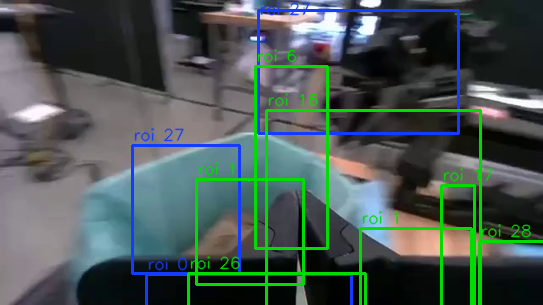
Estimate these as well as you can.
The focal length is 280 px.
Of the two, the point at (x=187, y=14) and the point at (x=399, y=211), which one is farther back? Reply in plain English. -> the point at (x=187, y=14)
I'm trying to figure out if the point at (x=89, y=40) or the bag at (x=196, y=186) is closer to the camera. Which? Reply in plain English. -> Pretty sure it's the bag at (x=196, y=186).
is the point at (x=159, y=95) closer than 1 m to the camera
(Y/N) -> N
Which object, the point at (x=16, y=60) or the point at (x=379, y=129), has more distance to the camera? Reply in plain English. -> The more distant is the point at (x=16, y=60).
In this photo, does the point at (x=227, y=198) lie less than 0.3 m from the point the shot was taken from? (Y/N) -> N
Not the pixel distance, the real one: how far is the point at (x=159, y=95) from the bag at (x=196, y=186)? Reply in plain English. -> That's roughly 3.51 m.
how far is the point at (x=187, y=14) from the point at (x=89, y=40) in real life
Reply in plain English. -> Straight line: 1.19 m.
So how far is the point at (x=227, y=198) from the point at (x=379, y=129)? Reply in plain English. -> 0.20 m or so.
